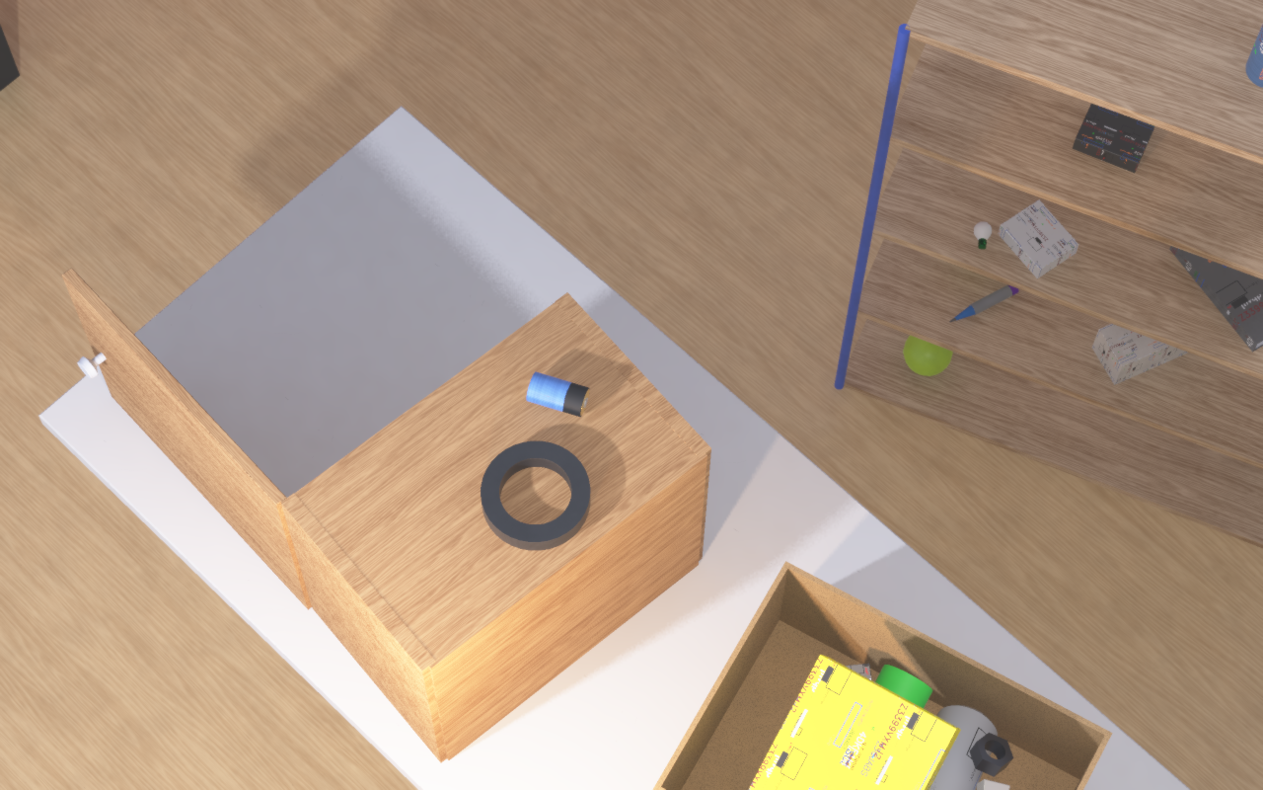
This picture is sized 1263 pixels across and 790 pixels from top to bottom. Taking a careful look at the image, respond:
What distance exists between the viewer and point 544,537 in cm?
272.9

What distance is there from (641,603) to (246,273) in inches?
25.95

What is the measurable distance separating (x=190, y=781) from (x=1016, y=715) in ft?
4.926

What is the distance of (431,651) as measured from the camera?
2.701m

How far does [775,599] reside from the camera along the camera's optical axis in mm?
2933

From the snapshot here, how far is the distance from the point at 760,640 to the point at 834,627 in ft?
0.280

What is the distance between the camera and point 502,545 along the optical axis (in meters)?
2.751

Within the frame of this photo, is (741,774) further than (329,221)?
No

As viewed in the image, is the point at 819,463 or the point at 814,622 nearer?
the point at 814,622

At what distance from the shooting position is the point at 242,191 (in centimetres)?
435.1

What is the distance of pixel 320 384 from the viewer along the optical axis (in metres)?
3.183

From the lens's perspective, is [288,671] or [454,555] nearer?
[454,555]

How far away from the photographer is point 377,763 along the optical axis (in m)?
3.938

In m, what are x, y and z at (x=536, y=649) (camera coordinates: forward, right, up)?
(2.894, -0.105, -0.281)

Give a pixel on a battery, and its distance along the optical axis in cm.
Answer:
[557, 394], 279.0 cm

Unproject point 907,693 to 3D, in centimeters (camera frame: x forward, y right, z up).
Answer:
(284.4, 29.9, -32.4)

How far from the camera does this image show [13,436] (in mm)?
4160

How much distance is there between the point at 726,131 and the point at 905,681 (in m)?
1.736
